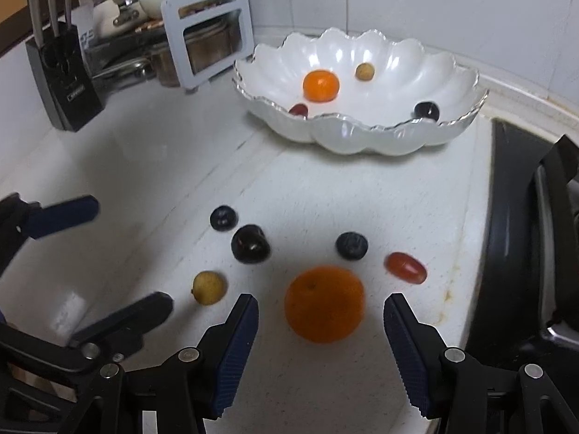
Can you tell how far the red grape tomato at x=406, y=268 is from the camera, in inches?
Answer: The camera is 7.2 in from the red grape tomato at x=406, y=268.
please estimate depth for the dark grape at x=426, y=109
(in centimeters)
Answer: It's about 28.7 cm away.
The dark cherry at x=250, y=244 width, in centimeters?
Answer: 2.6 cm wide.
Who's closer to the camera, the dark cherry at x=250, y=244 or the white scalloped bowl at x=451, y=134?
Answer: The closer one is the dark cherry.
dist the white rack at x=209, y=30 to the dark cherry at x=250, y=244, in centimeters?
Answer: Close to 40.7 cm.
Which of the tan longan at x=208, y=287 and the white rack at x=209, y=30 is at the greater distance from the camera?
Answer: The white rack is further away.
